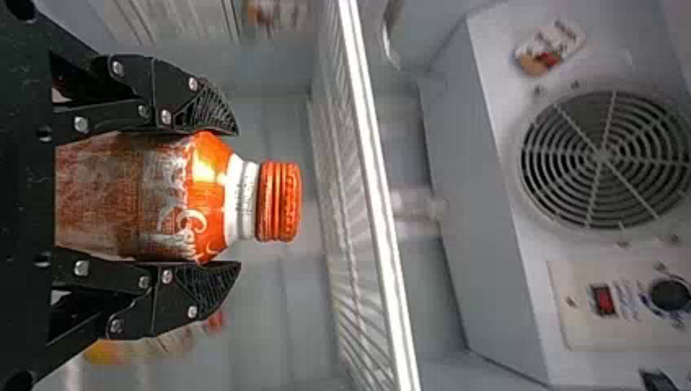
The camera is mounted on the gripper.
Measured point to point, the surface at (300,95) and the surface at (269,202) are 19.8 inches apart.
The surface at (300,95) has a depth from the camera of 24.7 inches.
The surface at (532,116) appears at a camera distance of 16.4 inches.
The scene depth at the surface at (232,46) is 18.5 inches.
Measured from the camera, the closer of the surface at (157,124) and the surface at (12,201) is the surface at (12,201).
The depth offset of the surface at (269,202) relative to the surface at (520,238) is -10.0 inches.
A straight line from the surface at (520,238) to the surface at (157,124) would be 15.8 inches long.
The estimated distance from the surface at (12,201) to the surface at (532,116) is 17.9 inches.
